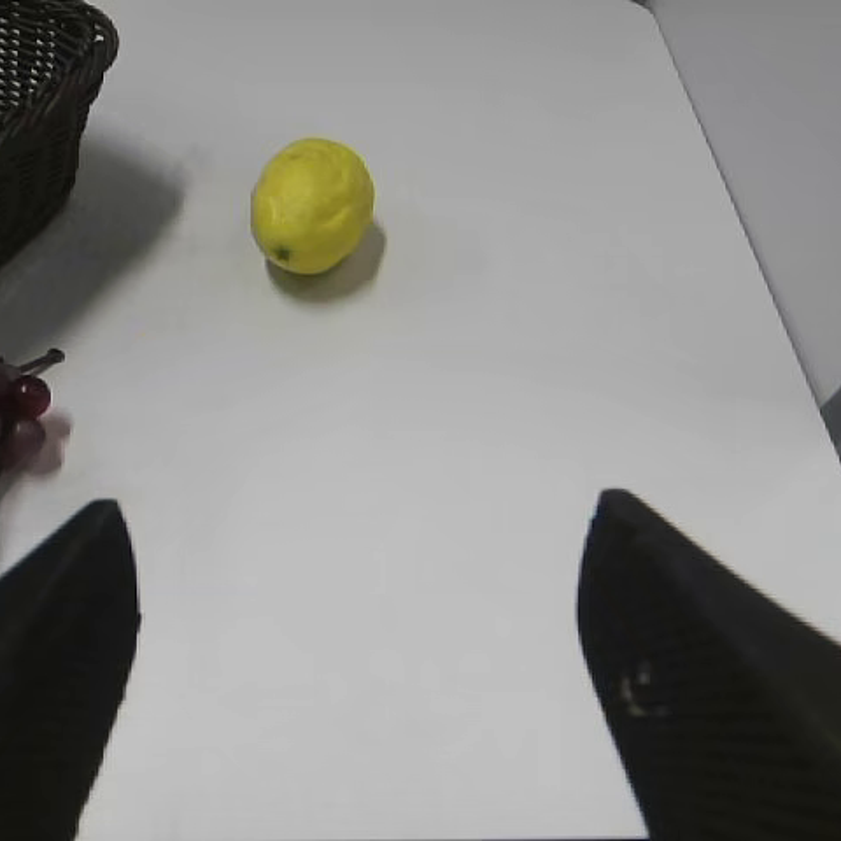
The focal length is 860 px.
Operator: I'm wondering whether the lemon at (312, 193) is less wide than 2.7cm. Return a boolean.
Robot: False
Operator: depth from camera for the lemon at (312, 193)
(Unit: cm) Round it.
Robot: Looks like 42cm.
